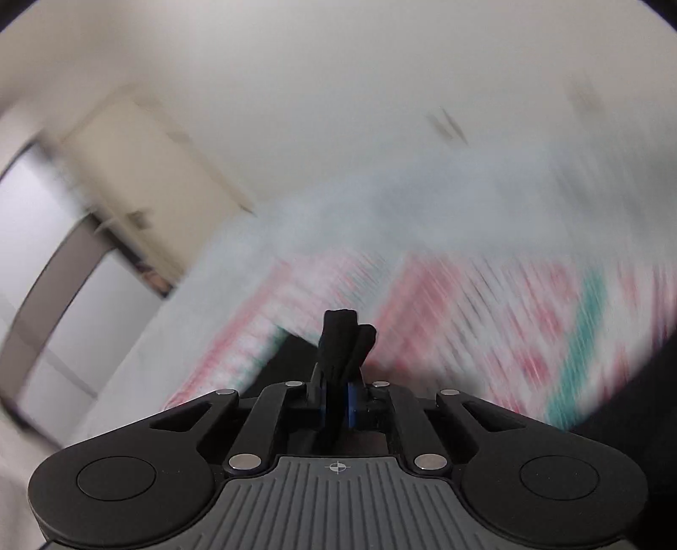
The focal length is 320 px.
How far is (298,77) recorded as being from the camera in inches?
45.12

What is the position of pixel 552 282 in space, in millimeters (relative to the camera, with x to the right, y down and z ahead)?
(133, 3, 166)

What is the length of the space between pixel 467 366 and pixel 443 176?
237 mm

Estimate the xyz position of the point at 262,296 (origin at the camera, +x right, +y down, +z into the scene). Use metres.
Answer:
(-0.105, 0.028, 0.431)

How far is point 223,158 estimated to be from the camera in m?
2.123

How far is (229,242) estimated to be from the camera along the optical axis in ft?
3.033

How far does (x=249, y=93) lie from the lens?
139.9 centimetres

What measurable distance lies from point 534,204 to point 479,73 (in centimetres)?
77.5

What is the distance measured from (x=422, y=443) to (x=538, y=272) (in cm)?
16.7

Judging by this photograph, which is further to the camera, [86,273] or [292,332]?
[86,273]

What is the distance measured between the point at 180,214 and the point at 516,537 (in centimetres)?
253.4

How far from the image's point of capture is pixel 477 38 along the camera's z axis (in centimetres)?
63.1

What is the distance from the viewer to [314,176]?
1673mm

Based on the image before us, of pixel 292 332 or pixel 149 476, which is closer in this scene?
pixel 149 476

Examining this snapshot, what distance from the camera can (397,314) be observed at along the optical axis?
0.239 metres

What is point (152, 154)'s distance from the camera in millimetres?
2038

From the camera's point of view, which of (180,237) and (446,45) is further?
(180,237)
